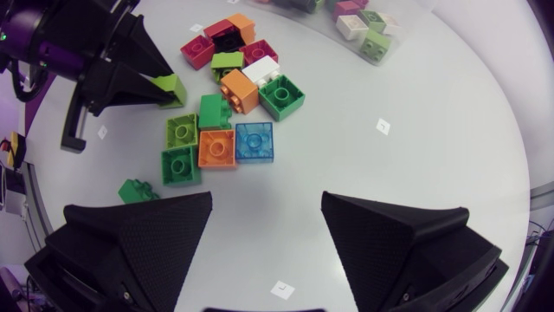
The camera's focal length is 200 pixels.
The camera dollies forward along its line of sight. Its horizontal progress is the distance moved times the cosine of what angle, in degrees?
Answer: approx. 76°
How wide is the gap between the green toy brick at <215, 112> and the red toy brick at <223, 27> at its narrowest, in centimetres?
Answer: approx. 7.9 cm
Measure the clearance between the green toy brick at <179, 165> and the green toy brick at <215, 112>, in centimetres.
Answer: approx. 1.6 cm
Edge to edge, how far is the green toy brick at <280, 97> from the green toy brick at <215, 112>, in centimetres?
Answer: approx. 2.8 cm
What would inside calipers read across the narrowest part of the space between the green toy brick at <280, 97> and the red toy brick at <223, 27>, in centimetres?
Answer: approx. 8.4 cm
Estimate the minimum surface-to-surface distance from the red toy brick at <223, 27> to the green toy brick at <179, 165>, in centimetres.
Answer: approx. 12.5 cm
